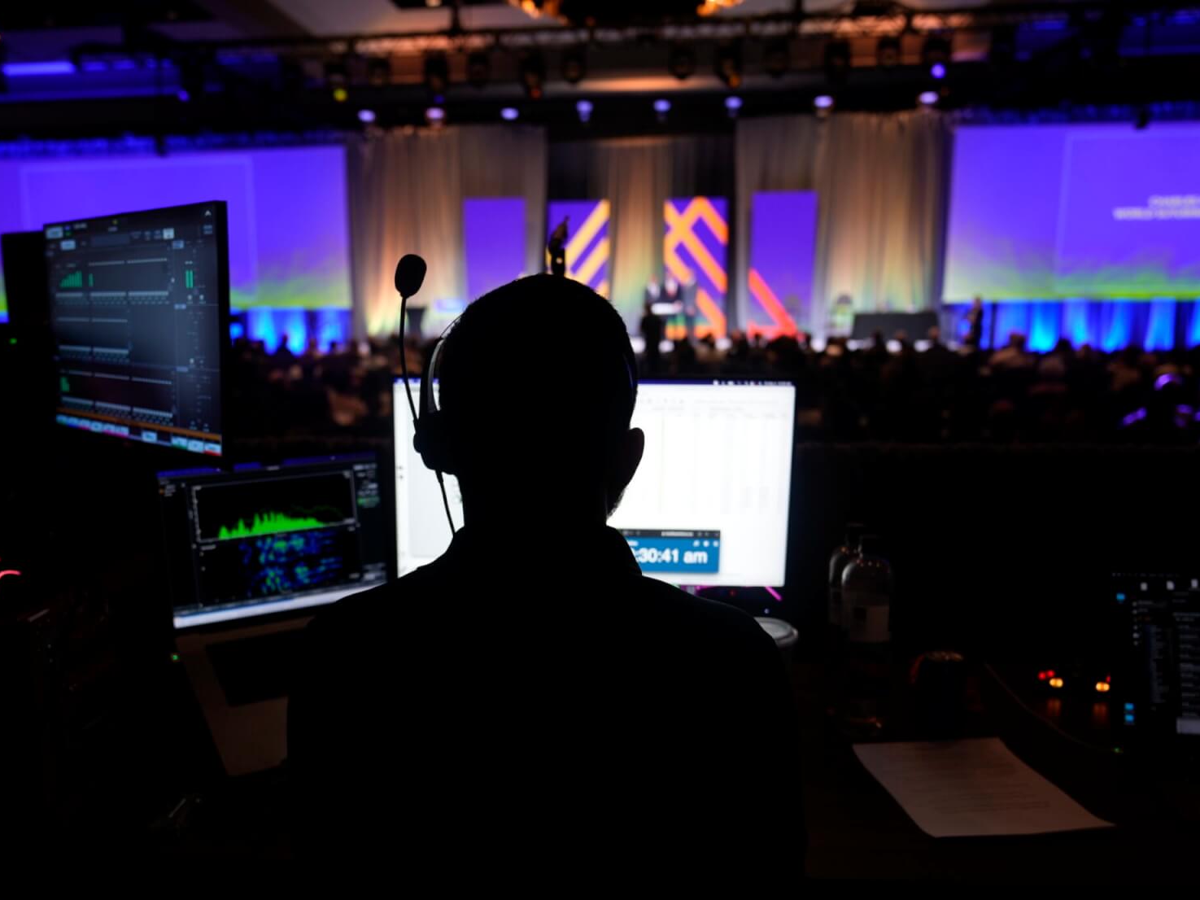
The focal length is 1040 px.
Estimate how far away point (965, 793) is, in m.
1.393
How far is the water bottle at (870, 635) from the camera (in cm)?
165.9
